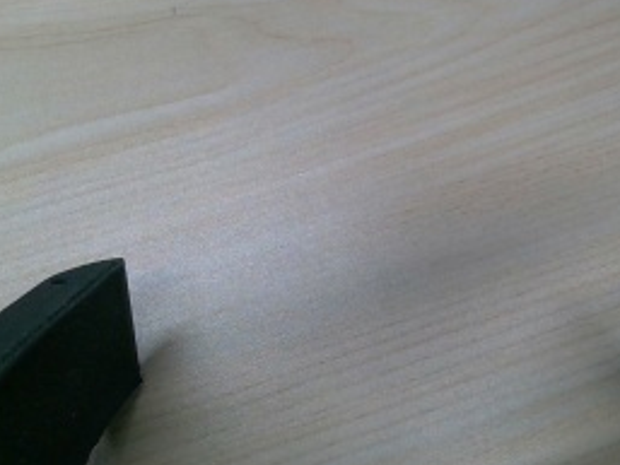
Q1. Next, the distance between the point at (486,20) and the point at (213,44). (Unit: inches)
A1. 3 in.

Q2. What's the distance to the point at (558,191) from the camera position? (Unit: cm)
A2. 11 cm.

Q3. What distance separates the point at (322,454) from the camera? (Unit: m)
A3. 0.09 m.

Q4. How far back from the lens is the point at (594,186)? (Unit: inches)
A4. 4 in.

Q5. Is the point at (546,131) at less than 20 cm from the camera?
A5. Yes.

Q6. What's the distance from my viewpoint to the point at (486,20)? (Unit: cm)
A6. 14 cm.

